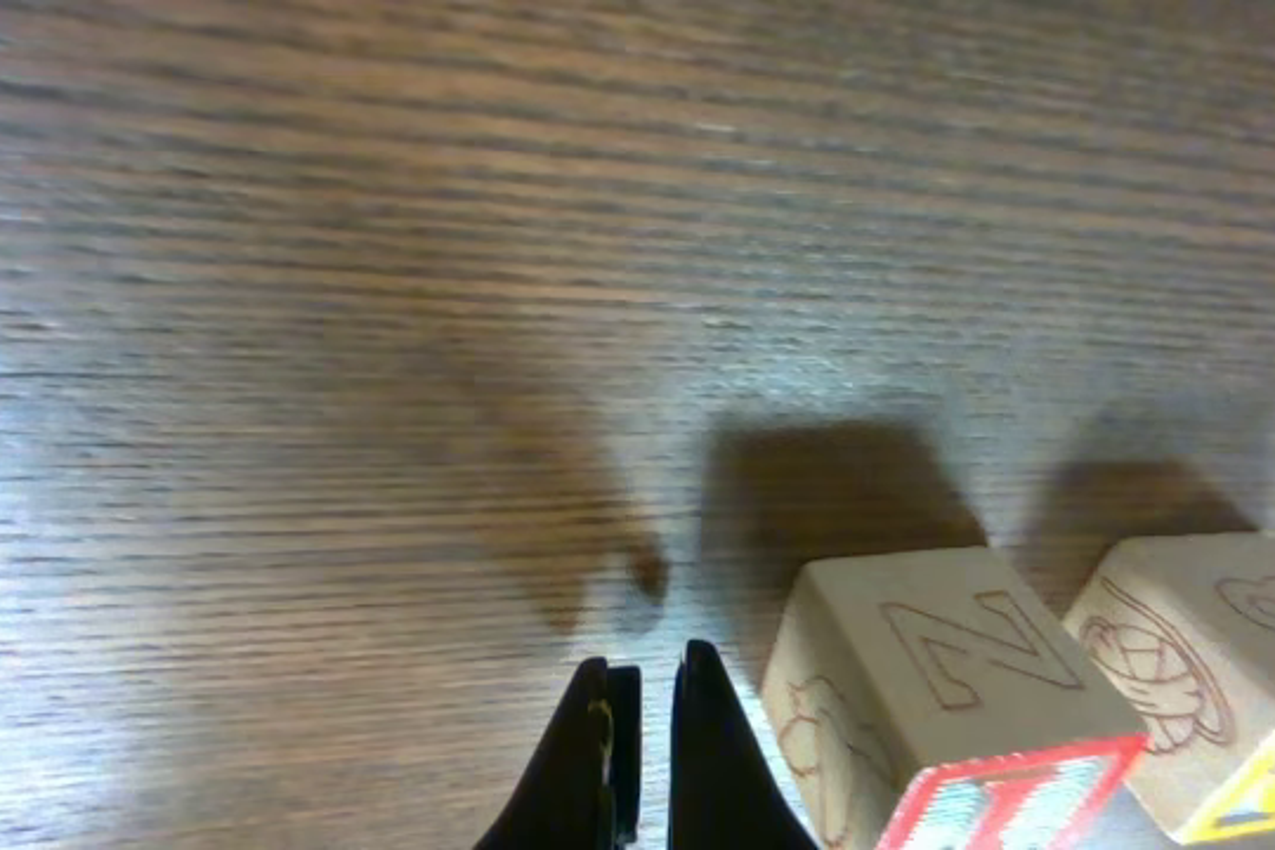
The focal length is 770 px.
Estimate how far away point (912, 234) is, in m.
0.08
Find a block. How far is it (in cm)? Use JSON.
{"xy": [959, 730], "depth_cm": 8.1}
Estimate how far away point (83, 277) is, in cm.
6.3
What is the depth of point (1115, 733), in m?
0.08
